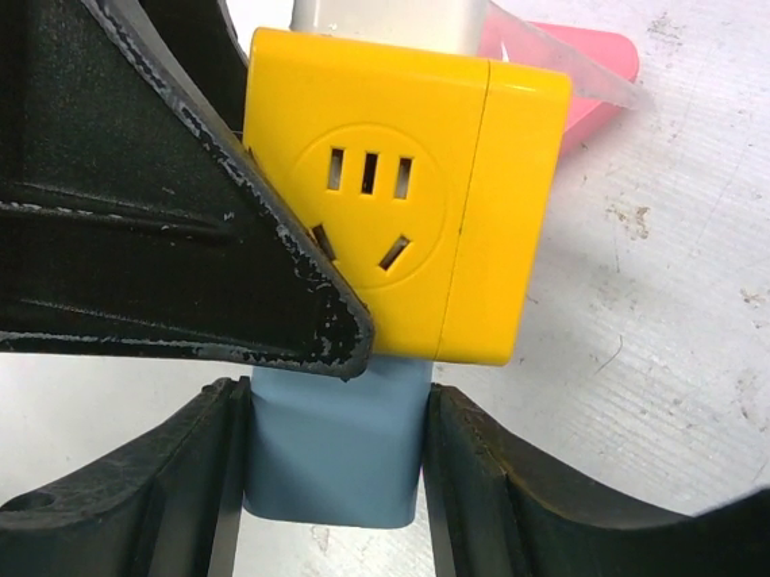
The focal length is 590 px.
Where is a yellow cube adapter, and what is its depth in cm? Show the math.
Position in the image: (404, 138)
Edges: (375, 322), (414, 51)
Apparent span = sqrt((414 - 375)**2 + (322 - 51)**2) = 274 px
Real span ~ 4.9 cm
Distance from the camera = focal length * real span / apparent span = 590 * 4.9 / 274 = 10.6 cm
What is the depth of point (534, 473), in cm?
8.6
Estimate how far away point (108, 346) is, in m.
0.102
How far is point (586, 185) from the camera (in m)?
0.275
